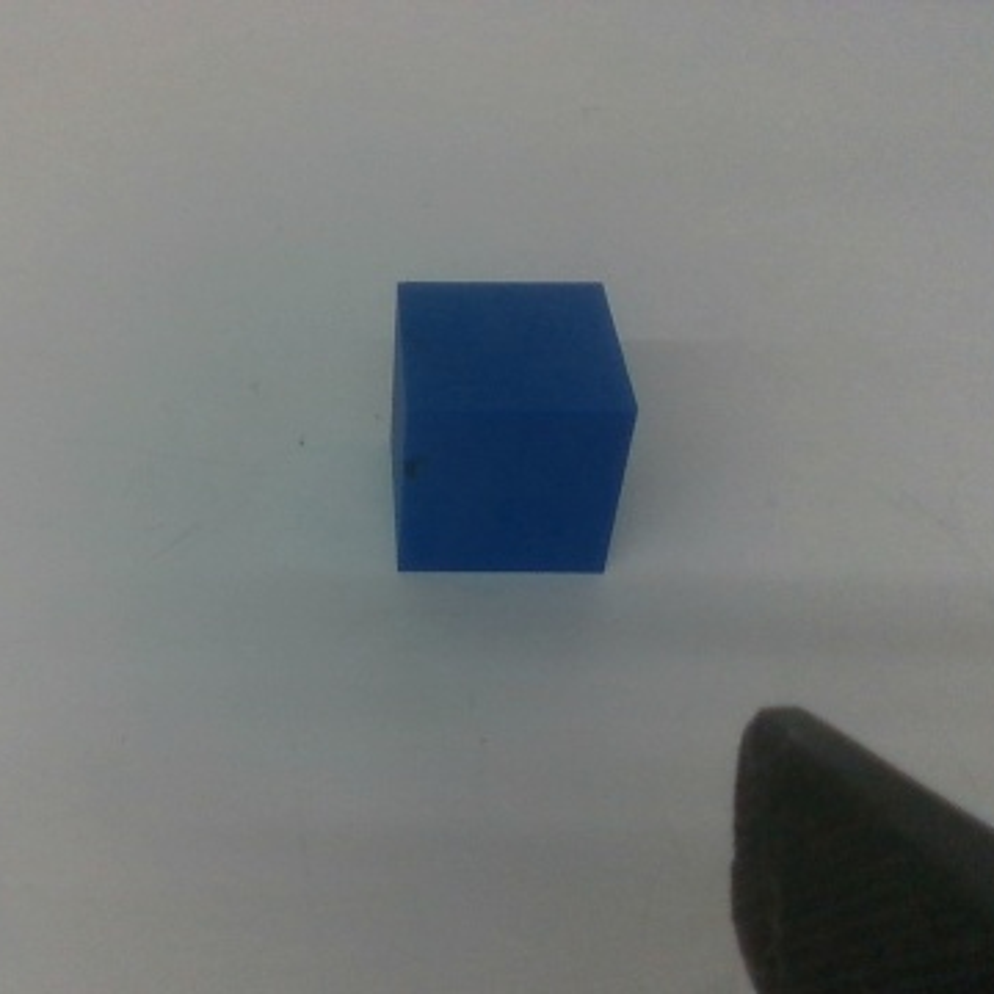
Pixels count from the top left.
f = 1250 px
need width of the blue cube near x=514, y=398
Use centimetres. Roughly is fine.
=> ~5 centimetres
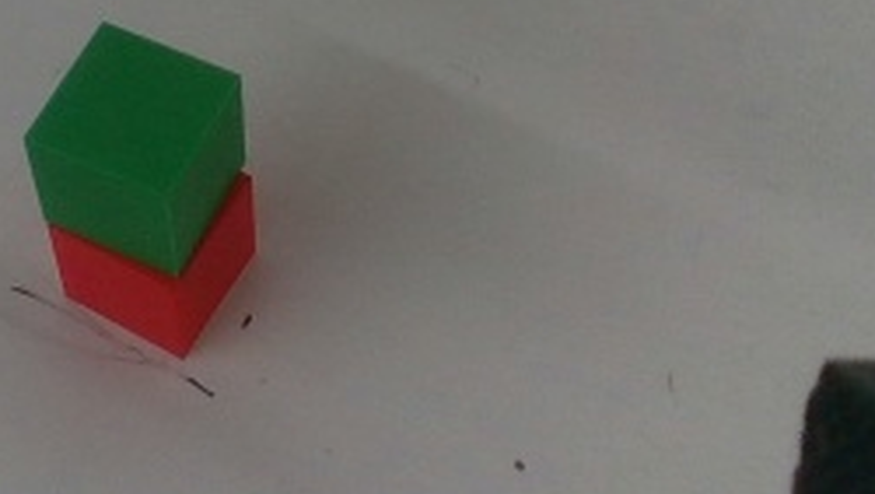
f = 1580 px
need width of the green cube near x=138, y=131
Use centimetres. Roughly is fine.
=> ~7 centimetres
